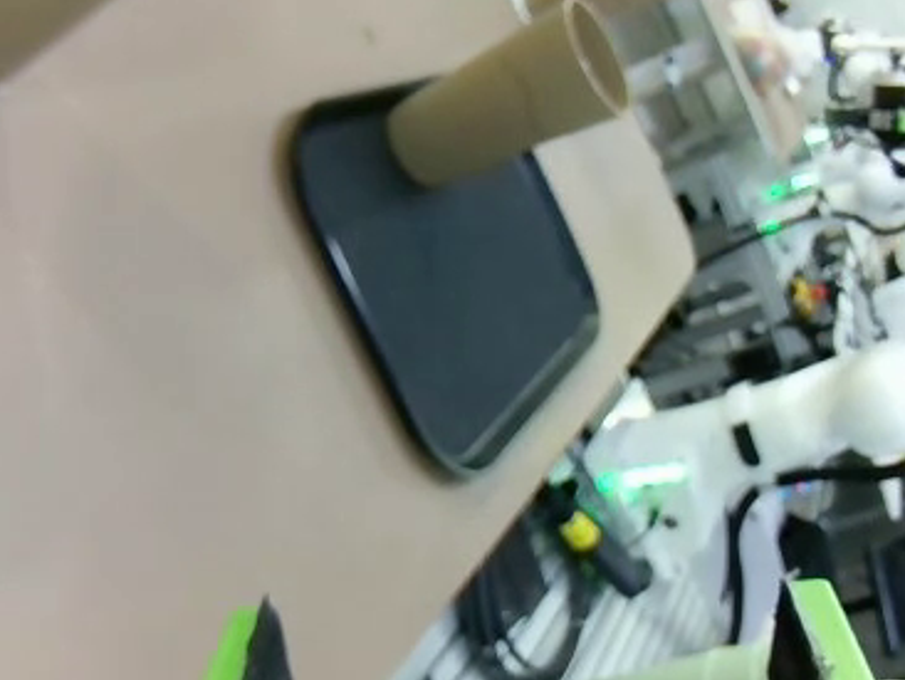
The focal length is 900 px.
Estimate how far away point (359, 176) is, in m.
0.592
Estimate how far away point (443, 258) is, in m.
0.646
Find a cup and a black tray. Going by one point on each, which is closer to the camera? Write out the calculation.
Cup: pixel (550, 82), depth ~ 55.3 cm
Black tray: pixel (463, 283), depth ~ 65.8 cm
Comparison: 55.3 < 65.8
Closer: cup
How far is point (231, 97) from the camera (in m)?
0.508
